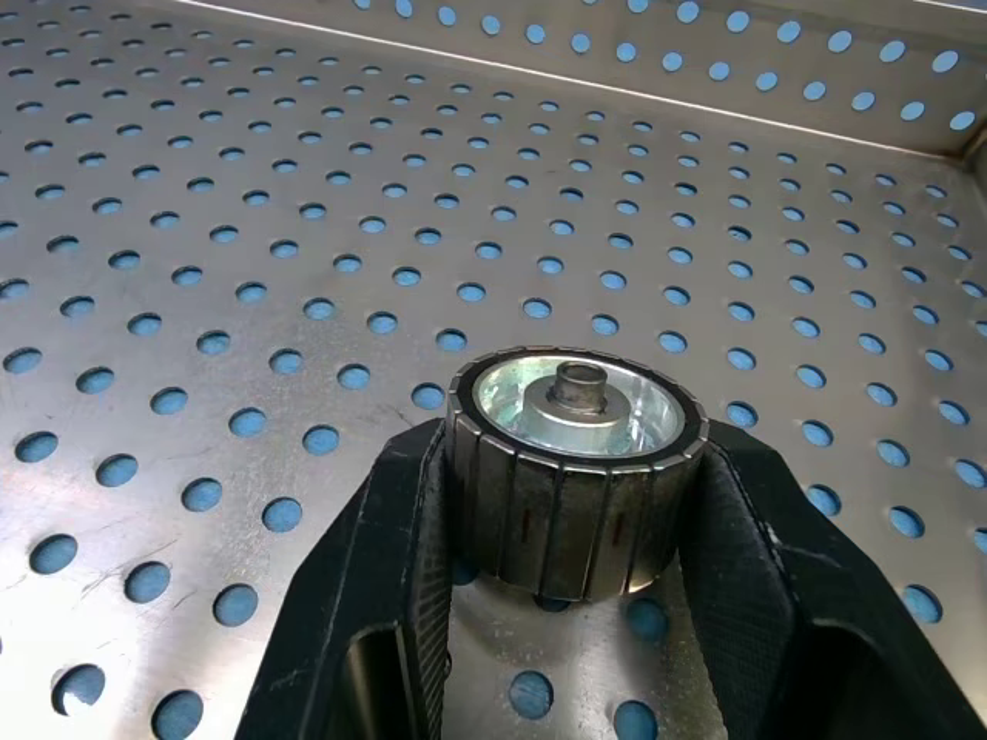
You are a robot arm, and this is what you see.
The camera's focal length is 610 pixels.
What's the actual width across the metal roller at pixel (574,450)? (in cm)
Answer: approx. 3.2 centimetres
